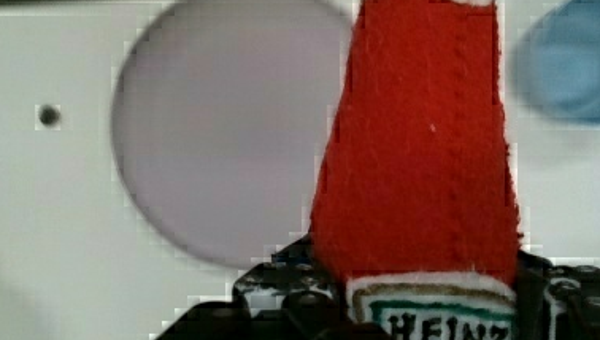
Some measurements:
### how far away is the point at 108,289 from the camera in this shot
I need it in cm.
43 cm.

### How far away does the pale lilac plate at 211,137 sit from the point where this was shot? I need it in cm.
41 cm.

